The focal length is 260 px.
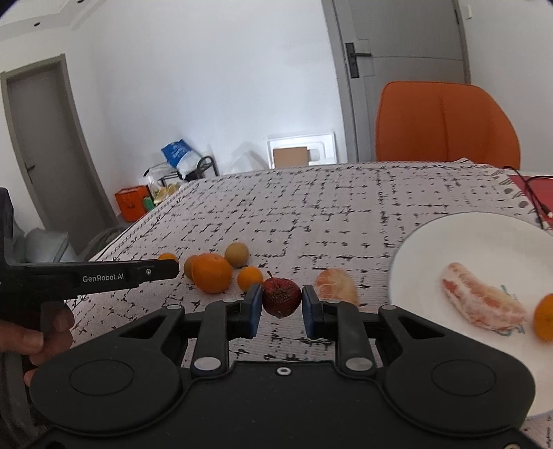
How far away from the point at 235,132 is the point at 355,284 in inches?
69.86

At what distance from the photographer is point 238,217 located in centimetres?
37.4

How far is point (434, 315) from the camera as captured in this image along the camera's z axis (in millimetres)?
164

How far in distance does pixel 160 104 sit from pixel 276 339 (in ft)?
7.139

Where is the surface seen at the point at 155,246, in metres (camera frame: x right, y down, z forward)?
(-0.191, 0.027, 0.347)

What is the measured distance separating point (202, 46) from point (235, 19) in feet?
1.037

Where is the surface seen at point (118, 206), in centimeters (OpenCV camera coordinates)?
(-181.3, -23.0, 238.7)

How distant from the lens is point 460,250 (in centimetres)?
20.1

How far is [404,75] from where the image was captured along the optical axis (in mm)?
1247

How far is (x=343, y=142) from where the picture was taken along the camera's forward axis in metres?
1.616

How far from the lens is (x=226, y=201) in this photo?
43.7 centimetres

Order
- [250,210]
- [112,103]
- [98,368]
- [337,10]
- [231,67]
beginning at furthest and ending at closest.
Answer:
[112,103]
[231,67]
[337,10]
[250,210]
[98,368]

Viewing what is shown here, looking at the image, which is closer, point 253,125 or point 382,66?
point 382,66

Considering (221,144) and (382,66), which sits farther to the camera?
(221,144)

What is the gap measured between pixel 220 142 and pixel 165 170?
1.649 feet

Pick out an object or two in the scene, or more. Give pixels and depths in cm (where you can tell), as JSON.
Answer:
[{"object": "yellow-brown round fruit", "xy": [237, 255], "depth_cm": 27.0}, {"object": "stem", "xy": [269, 274]}, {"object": "white plate", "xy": [449, 235], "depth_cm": 20.7}, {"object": "peeled pomelo segment", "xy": [336, 290], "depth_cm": 20.1}, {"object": "small orange", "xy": [543, 321]}]

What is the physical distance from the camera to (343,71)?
134.6 centimetres

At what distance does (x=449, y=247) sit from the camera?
20.3cm
